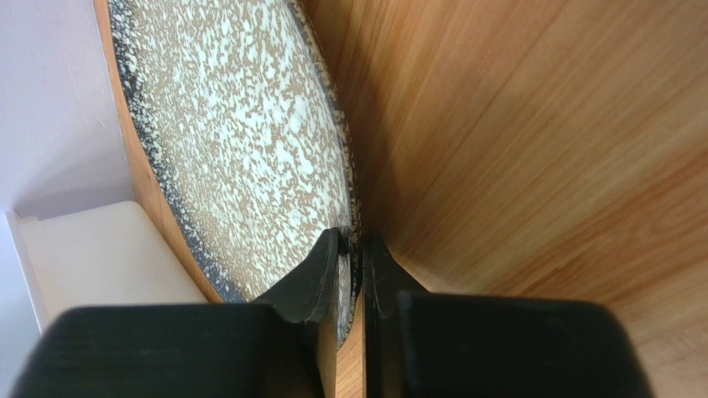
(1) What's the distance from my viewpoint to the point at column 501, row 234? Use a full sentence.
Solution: The point at column 501, row 234 sits 0.100 meters from the camera.
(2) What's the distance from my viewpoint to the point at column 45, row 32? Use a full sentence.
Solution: The point at column 45, row 32 sits 0.353 meters from the camera.
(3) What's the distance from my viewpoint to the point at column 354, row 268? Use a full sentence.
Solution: The point at column 354, row 268 sits 0.133 meters from the camera.
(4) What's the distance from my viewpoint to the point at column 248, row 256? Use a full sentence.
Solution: The point at column 248, row 256 sits 0.226 meters from the camera.
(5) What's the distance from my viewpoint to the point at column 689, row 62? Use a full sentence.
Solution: The point at column 689, row 62 sits 0.061 meters from the camera.
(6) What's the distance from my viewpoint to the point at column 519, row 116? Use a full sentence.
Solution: The point at column 519, row 116 sits 0.085 meters from the camera.
